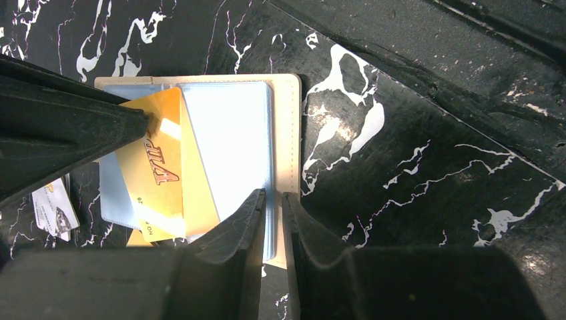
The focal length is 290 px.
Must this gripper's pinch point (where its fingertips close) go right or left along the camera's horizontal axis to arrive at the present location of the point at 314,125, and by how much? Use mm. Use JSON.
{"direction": "right", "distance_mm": 20}

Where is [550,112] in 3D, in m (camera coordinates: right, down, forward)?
(0.100, -0.019, 0.105)

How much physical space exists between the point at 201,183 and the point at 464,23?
14.4 centimetres

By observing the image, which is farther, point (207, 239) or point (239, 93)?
point (239, 93)

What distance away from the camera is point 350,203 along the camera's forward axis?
139 mm

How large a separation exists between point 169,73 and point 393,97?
0.422 ft

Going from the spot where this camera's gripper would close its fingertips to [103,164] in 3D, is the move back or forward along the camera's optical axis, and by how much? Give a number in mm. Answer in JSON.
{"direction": "forward", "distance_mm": 46}

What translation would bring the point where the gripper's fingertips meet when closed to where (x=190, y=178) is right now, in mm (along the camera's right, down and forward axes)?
(-48, -9, 17)

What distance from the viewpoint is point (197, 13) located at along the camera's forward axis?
0.518ft

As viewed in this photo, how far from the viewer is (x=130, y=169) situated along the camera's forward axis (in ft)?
0.58

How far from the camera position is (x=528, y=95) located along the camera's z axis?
0.351ft

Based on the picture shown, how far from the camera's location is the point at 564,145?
0.11 meters

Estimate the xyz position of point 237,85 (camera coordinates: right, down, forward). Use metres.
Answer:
(-0.020, -0.039, 0.144)

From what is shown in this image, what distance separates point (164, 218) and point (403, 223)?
0.14 metres

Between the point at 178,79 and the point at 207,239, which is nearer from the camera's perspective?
the point at 207,239

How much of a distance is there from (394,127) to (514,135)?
0.04 metres

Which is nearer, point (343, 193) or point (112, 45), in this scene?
point (343, 193)

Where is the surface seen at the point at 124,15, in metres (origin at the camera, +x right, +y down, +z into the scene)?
(-0.098, -0.094, 0.182)

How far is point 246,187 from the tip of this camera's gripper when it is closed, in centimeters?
1.6

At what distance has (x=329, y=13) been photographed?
131 mm

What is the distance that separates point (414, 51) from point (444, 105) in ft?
0.08

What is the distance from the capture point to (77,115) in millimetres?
137

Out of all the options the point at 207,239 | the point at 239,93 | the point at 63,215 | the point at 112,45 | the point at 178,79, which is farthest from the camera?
the point at 63,215

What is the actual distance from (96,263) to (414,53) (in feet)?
0.43

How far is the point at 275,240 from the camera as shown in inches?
6.18

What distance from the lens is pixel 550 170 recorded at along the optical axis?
0.360ft

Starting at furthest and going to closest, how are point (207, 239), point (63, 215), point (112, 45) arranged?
point (63, 215), point (112, 45), point (207, 239)
